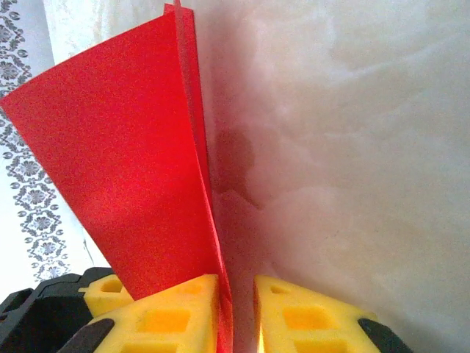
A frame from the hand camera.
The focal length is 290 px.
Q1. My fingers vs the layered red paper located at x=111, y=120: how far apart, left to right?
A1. Left 1.7 inches.

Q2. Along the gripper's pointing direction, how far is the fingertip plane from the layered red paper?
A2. 1.2 inches.

